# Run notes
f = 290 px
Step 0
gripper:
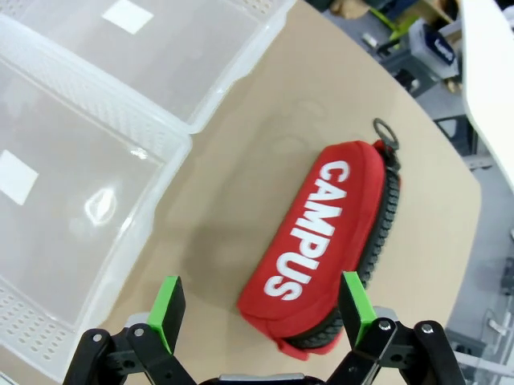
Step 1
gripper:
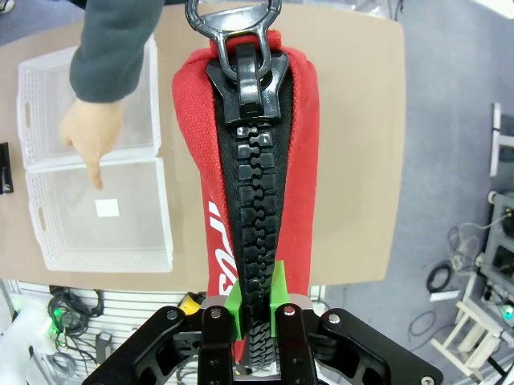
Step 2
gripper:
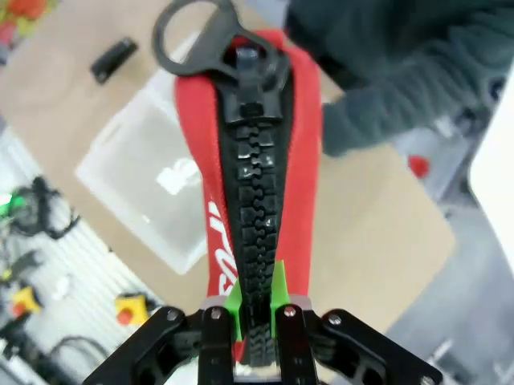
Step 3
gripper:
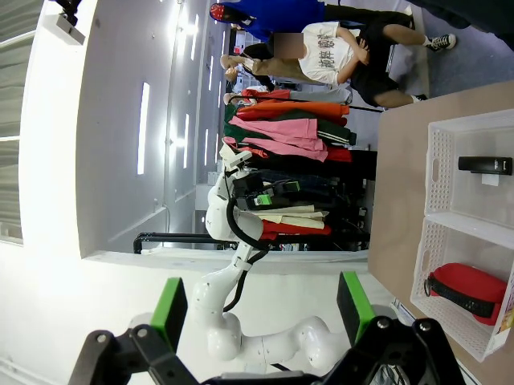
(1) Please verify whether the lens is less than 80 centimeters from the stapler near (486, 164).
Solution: yes
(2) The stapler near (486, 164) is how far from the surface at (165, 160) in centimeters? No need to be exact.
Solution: 363 centimeters
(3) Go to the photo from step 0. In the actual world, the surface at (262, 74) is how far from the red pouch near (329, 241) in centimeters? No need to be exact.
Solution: 19 centimeters
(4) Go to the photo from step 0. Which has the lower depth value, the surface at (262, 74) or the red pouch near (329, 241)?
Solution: the red pouch near (329, 241)
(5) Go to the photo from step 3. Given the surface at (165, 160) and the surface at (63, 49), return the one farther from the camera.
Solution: the surface at (165, 160)
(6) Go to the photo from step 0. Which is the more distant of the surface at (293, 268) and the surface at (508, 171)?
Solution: the surface at (508, 171)
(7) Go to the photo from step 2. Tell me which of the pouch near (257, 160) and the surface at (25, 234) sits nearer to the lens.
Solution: the pouch near (257, 160)
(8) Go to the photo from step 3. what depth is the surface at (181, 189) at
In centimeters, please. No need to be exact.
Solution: 430 centimeters
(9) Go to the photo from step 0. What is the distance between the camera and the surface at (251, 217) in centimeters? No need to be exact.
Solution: 29 centimeters
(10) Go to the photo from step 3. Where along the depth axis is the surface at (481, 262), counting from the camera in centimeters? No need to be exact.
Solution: 46 centimeters
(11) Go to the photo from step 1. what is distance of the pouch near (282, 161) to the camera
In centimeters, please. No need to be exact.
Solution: 10 centimeters
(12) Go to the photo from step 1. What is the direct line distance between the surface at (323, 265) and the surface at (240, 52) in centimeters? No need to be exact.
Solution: 58 centimeters
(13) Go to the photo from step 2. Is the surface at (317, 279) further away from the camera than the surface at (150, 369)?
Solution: yes
